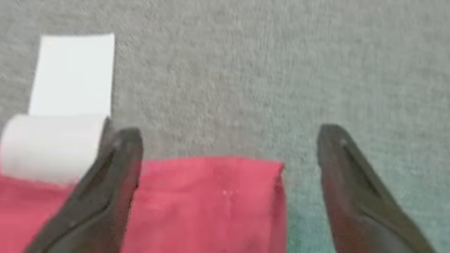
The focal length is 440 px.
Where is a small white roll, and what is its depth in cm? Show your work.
Location: (49, 143)
Edge pixels: (52, 116), (52, 182)
Apparent size = 182 - 116 = 66 px
Actual size ~ 1.9 cm
Distance from the camera = focal length * actual size / apparent size = 440 * 1.9 / 66 = 12.7 cm
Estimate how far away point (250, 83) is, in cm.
14.7
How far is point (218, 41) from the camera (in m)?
0.155
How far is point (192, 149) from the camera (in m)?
0.133
